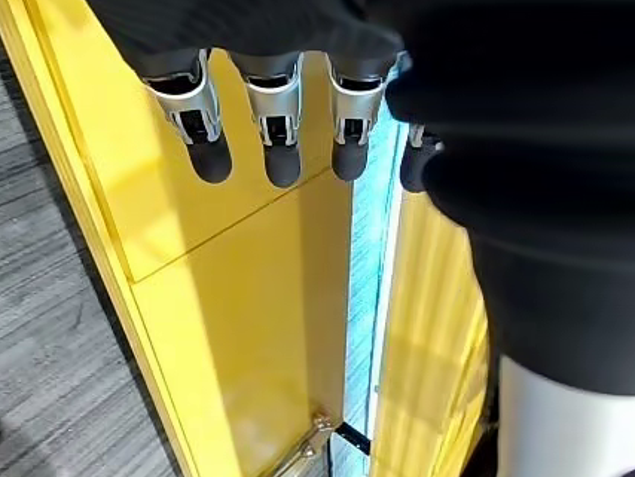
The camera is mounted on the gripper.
Query: How far away does the spot at (73, 366) sit from the point where this was shot (m)? No need to be exact.
Result: Estimated at 0.76 m.
Query: Between the spot at (130, 409) and the spot at (525, 284), which is at greater depth?
Result: The spot at (130, 409) is further.
Query: What depth does the camera see the spot at (277, 223) at (m)? No need to be exact.
Result: I'd estimate 0.72 m.
Query: Depth reading at the spot at (434, 446) (m)? No need to be exact.
Result: Depth: 0.27 m.
Query: I'd like the distance from the camera to the spot at (182, 109). [m] No need to be exact.
Result: Close to 0.14 m.
Query: Is the spot at (449, 257) less than 0.09 m out from the lens?
Result: No.
